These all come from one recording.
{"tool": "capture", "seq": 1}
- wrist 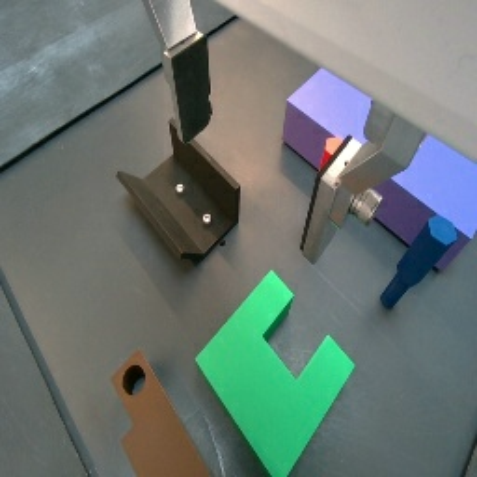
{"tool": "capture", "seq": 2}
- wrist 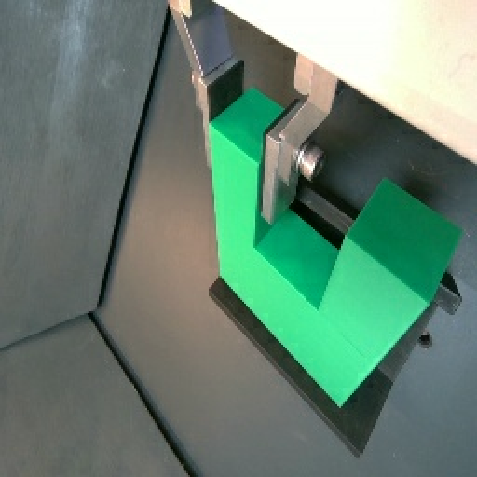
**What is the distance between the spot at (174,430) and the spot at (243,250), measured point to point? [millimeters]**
Estimated: 203 millimeters.

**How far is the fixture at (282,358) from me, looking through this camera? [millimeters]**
It's about 185 millimeters away.

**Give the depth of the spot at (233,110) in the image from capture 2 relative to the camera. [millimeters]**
Somewhere near 136 millimeters.

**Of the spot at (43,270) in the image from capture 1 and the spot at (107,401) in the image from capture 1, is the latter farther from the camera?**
No

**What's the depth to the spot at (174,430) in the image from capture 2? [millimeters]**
It's 292 millimeters away.

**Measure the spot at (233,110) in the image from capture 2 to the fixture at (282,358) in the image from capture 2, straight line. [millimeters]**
Straight line: 117 millimeters.

